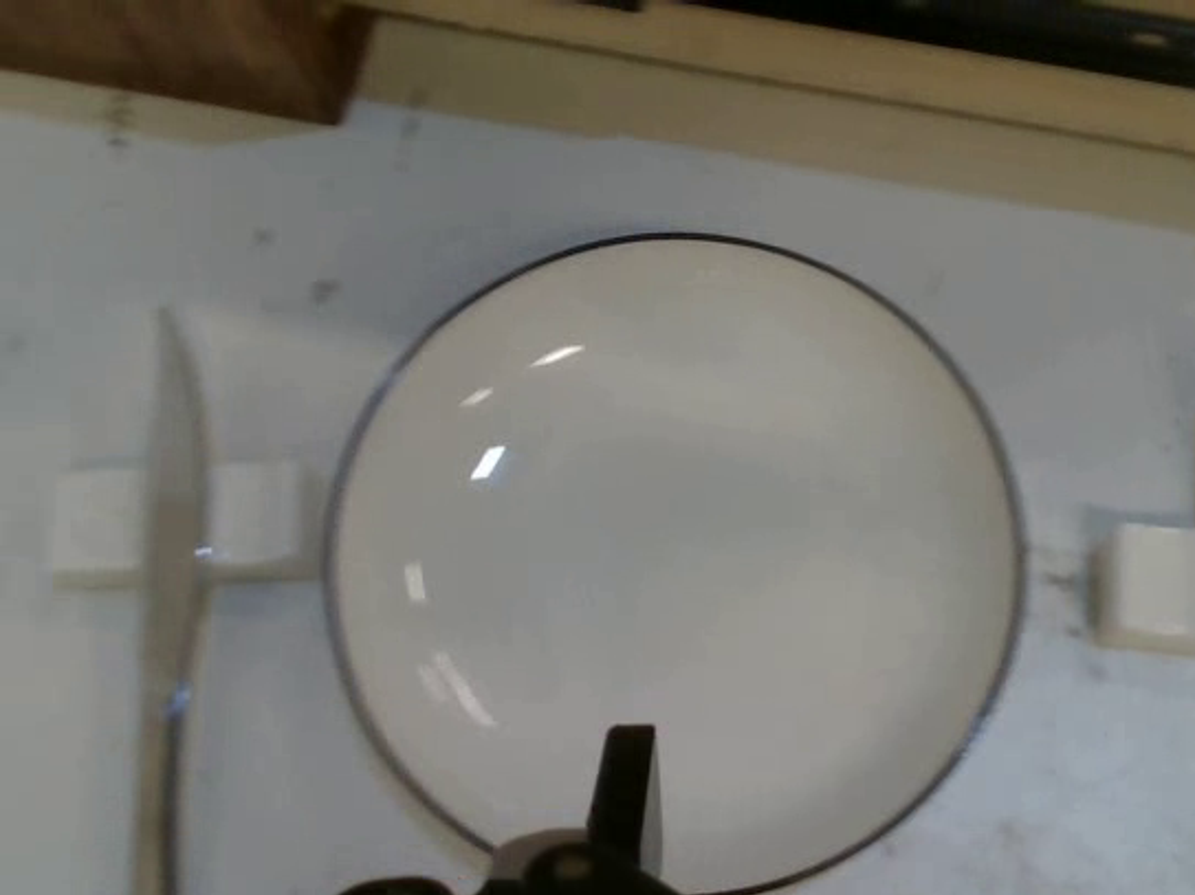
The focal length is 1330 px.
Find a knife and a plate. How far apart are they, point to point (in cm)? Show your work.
Knife: pixel (172, 594), depth: about 38.2 cm
Plate: pixel (676, 484), depth: about 38.5 cm
Offset in the image plane: about 14.7 cm
Depth offset = 38.5 - 38.2 = 0.3 cm
Distance = sqrt(offset in the image plane^2 + depth offset^2) = sqrt(14.7^2 + 0.3^2) = 14.7 cm
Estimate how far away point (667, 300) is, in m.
0.385
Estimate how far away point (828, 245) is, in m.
0.409
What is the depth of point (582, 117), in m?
0.427
